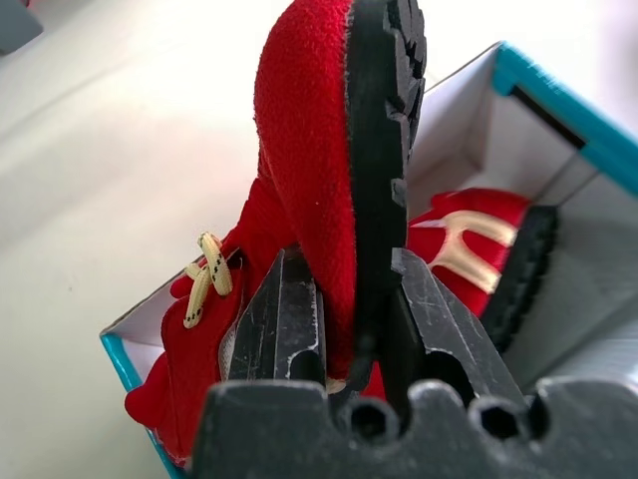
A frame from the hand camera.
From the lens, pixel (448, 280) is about 188 millimetres away.
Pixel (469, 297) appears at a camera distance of 184 millimetres.
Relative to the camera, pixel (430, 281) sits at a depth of 74 millimetres.
